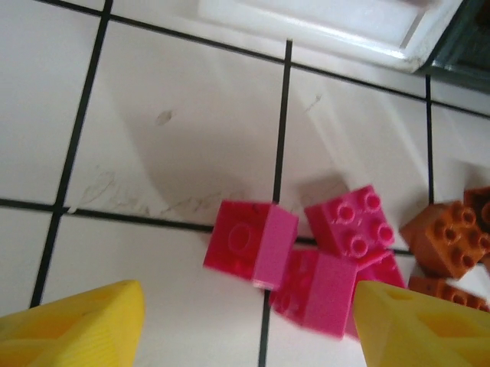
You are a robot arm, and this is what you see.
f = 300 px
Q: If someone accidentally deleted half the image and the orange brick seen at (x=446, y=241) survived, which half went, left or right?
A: left
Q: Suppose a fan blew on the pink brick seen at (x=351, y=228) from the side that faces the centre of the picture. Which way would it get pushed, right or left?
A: right
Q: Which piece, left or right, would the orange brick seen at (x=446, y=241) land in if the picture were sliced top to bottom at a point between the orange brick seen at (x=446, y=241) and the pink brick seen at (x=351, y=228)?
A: right
